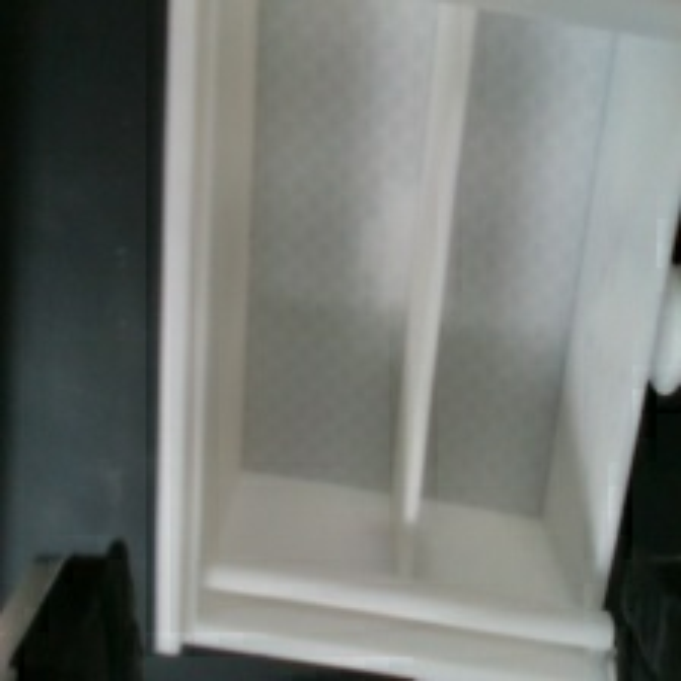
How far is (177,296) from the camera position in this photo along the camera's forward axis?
0.123 meters

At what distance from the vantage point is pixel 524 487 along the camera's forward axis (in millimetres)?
197

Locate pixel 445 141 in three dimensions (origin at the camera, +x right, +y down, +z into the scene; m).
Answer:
(0.031, -0.034, 0.148)

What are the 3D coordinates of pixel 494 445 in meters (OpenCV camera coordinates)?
(0.060, 0.025, 0.194)

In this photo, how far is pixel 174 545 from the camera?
13.4 cm

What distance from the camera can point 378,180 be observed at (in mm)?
177

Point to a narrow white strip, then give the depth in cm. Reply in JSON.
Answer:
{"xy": [427, 305], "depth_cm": 15.9}

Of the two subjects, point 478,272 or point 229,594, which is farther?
point 478,272

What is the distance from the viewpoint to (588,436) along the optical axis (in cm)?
17.1

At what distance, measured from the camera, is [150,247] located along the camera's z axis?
0.601 feet

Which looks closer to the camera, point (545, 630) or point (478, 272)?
point (545, 630)

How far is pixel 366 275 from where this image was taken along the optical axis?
18.3cm

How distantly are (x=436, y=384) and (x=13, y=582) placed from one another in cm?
18.9

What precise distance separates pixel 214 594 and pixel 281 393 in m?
0.058

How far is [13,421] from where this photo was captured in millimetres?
196

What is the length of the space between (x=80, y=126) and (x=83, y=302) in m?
0.038

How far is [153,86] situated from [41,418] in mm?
91

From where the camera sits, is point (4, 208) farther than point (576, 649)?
Yes
